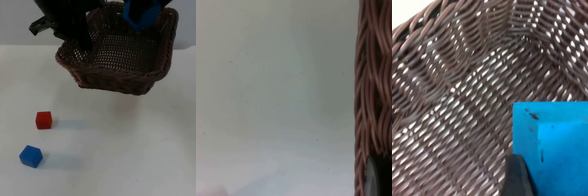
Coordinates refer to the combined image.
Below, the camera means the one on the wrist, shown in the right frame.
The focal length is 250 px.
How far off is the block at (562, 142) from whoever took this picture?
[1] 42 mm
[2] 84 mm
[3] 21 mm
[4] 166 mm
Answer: 2
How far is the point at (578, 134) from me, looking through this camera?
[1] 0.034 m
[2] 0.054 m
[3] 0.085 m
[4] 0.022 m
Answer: 3
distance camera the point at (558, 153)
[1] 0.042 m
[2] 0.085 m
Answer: 2
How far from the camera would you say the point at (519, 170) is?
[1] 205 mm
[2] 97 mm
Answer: 2
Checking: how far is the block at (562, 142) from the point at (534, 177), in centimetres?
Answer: 1.6 cm
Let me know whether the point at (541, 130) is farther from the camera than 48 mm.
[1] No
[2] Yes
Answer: 2
